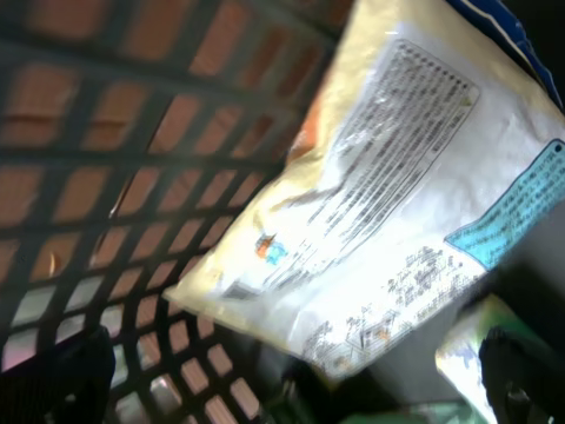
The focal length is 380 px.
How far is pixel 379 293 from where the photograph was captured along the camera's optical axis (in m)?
0.19

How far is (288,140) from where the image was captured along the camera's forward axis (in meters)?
0.20

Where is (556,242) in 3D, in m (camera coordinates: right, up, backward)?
(0.128, -0.014, -0.174)

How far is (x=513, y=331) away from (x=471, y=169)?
0.270 feet

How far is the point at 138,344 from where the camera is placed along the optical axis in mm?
243

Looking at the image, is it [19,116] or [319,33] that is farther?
[319,33]

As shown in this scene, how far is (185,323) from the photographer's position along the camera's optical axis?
27.0 centimetres

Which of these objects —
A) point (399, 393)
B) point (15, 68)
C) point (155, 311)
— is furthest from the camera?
point (155, 311)

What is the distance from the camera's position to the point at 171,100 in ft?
0.44

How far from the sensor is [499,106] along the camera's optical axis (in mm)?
131

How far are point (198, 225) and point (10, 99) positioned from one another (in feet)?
0.40

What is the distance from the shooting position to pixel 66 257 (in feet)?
0.54

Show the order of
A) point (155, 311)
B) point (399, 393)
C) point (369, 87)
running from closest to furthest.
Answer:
point (369, 87), point (399, 393), point (155, 311)

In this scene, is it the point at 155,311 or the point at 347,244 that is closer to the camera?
the point at 347,244

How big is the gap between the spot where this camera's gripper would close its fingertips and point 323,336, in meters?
0.13

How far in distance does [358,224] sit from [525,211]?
0.07m

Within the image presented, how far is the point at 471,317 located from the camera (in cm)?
17.2

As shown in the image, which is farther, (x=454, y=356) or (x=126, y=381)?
(x=126, y=381)

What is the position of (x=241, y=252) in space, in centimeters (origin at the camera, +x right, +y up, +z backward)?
(-2.0, -2.0, -19.2)

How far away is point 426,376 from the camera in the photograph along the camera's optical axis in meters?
0.22

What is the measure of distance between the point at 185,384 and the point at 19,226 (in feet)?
0.54

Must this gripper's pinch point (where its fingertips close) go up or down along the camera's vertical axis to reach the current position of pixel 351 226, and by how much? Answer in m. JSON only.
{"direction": "up", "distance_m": 0.028}

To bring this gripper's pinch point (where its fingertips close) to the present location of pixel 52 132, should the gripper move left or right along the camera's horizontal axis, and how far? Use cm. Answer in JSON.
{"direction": "left", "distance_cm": 7.1}

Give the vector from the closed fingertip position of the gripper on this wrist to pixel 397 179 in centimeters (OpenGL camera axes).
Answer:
(4.3, 4.6, -5.2)

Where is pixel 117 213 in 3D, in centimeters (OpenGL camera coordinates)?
(-7.0, -0.1, -16.3)

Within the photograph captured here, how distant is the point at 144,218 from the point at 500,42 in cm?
16.1

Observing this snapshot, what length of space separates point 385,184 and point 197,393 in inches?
7.65
